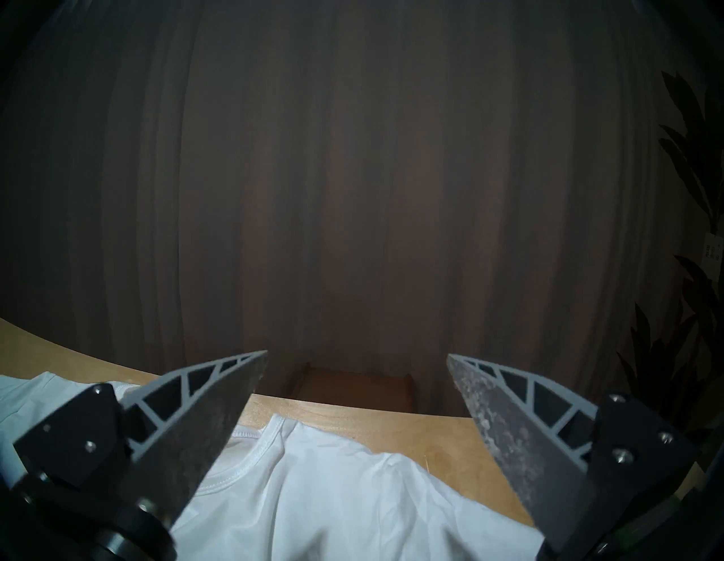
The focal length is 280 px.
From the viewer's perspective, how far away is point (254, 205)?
2.807 ft

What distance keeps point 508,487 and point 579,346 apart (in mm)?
891

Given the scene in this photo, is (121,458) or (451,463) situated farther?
(451,463)

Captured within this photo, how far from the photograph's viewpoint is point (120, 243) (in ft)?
2.881

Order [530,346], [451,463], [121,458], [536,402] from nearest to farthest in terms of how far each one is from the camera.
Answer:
[121,458]
[536,402]
[451,463]
[530,346]

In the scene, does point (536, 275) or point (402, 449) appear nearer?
point (402, 449)

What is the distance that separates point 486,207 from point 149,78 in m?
1.187

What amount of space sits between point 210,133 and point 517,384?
3.354 ft

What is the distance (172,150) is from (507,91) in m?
1.051

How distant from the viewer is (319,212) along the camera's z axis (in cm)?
85.6

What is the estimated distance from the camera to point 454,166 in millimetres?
777

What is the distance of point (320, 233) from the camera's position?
0.870 meters

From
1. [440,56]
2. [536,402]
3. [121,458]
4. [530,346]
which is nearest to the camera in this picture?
[121,458]

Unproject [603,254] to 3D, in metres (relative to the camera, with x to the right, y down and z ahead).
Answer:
(0.786, -0.076, 0.772)

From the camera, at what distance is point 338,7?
713 millimetres

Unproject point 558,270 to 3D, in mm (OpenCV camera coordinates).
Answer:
(627, -26, 800)

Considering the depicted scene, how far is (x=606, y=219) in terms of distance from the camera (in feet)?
2.456

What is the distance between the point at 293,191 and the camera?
2.769ft

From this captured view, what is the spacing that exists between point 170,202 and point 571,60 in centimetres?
137.4

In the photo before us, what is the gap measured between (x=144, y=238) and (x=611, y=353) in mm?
1698

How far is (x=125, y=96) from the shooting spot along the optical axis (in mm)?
765

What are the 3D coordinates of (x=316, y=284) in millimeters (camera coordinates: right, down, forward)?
(-137, 18, 908)

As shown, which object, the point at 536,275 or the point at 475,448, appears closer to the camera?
the point at 475,448
